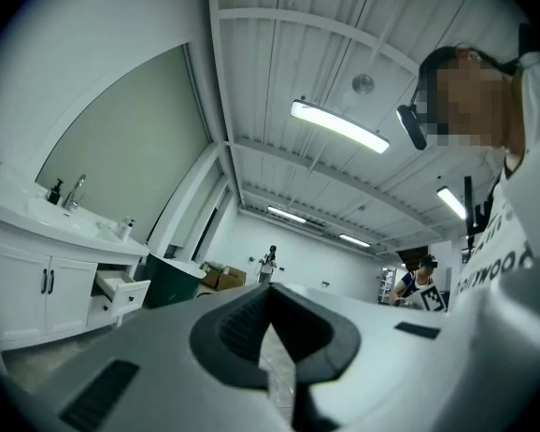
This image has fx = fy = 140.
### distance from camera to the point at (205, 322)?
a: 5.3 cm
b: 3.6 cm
a

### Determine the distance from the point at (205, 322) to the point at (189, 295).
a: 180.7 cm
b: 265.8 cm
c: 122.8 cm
a

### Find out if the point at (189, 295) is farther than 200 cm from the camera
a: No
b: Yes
a

